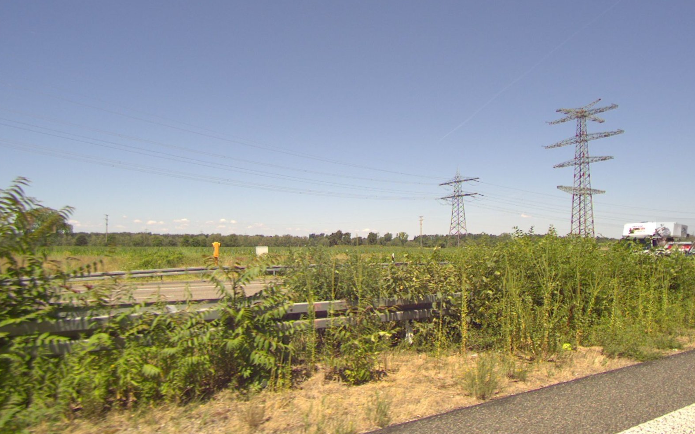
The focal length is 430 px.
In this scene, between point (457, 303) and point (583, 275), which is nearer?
point (457, 303)

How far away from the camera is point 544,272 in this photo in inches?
259

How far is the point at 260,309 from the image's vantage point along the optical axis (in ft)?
14.3

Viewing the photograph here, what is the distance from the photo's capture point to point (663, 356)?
553 cm

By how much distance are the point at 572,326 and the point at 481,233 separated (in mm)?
2259

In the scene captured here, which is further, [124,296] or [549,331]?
[549,331]

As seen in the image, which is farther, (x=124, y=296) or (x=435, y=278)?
(x=435, y=278)

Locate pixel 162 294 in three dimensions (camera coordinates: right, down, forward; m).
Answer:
(-1.79, 0.72, 4.11)

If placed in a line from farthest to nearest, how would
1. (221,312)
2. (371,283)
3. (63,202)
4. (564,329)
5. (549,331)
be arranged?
(564,329), (549,331), (371,283), (221,312), (63,202)

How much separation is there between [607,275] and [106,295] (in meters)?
7.04

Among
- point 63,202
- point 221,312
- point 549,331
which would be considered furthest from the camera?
point 549,331

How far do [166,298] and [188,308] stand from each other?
67 cm

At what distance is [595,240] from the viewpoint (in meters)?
8.63

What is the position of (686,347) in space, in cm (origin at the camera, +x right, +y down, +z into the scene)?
(470, 175, 608)

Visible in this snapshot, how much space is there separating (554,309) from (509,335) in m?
0.77

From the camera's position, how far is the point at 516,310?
543cm

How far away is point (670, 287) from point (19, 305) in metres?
10.2

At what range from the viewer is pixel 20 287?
355cm

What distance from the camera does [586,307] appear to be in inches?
255

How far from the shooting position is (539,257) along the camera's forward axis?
6447 millimetres

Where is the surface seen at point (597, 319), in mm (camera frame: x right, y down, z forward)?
(3650, 1439, 6400)

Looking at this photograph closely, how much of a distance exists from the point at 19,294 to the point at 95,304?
0.59 m

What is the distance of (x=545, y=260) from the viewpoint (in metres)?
5.99
